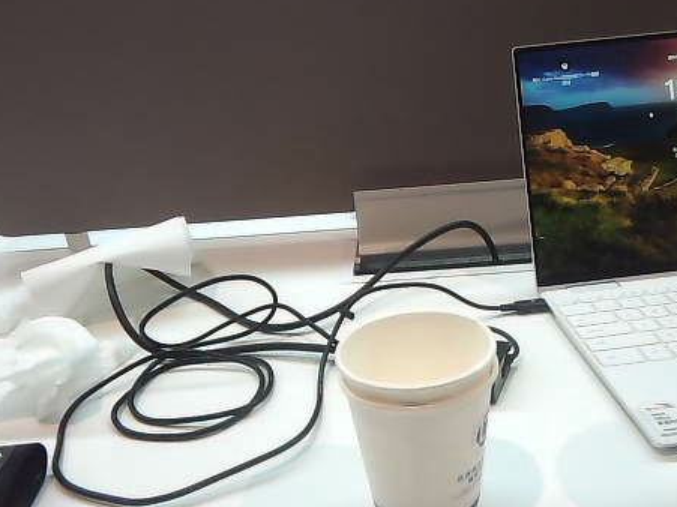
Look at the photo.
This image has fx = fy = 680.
What's the range from the camera to point <278, 470>?
Somewhere near 0.391m.
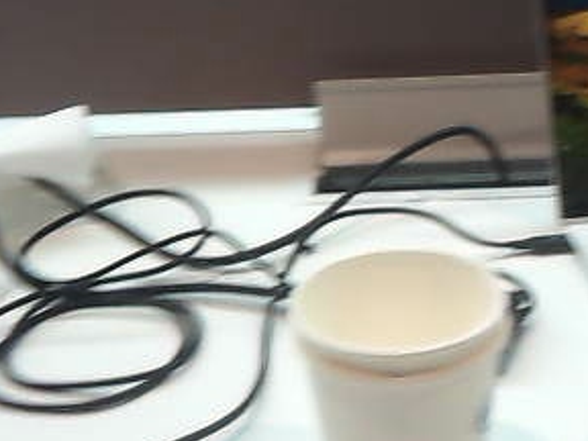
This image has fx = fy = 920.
What's the range from the camera to point <537, 366>?
Somewhere near 0.439m.
